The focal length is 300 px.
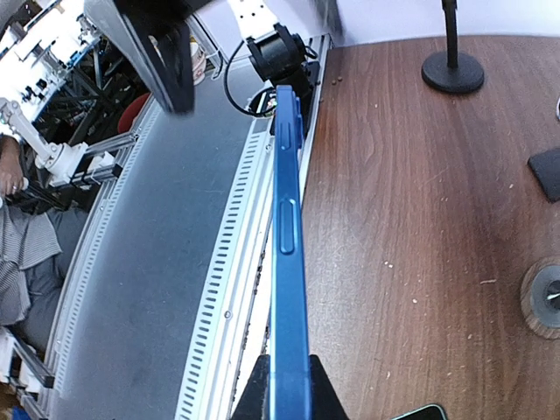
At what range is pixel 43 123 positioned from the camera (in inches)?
104.76

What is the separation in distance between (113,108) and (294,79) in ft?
11.118

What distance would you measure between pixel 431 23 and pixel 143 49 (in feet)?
2.012

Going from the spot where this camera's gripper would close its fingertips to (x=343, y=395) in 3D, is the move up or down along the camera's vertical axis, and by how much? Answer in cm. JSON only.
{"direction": "down", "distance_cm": 15.0}

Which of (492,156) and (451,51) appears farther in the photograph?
(451,51)

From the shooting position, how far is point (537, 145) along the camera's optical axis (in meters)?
0.306

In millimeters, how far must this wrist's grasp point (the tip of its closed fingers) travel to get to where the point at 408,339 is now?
245

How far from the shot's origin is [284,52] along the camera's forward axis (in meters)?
0.411

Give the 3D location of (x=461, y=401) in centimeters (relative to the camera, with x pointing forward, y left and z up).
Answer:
(22.3, -18.2, -19.9)

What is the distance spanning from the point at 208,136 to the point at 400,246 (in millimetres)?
430

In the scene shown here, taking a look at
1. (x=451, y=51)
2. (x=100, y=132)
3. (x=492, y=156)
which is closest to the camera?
(x=492, y=156)

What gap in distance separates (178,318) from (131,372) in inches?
5.38

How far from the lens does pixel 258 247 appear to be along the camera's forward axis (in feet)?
1.351

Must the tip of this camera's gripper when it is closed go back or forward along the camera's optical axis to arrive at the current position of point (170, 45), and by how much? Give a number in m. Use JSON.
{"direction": "forward", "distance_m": 0.046}

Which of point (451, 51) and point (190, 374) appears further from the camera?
point (451, 51)

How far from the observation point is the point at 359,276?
1.108ft

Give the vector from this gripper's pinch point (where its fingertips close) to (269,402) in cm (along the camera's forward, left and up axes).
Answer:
(-3.1, 0.5, 0.8)

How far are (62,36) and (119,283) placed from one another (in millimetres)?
3583

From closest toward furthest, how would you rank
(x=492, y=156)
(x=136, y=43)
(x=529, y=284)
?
(x=136, y=43)
(x=529, y=284)
(x=492, y=156)

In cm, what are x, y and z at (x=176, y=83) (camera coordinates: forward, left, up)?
(11.8, 4.8, 5.5)

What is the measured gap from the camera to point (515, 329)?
0.232 meters

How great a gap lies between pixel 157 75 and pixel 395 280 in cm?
30.9

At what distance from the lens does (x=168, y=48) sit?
0.139 meters

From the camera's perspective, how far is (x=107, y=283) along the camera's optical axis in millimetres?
502

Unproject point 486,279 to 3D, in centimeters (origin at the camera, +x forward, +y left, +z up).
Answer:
(27.2, -22.5, -8.0)

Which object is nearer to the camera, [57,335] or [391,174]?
[391,174]

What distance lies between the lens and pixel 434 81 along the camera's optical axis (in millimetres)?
412
